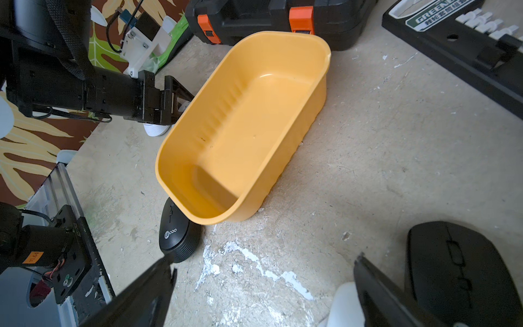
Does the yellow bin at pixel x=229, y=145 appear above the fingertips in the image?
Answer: yes
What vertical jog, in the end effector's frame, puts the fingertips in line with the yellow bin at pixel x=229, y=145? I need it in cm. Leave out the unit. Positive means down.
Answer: 2.1
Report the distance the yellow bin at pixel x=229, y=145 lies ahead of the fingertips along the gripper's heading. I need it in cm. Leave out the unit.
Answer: 21.4
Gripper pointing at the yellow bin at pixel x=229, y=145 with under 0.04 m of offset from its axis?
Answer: no
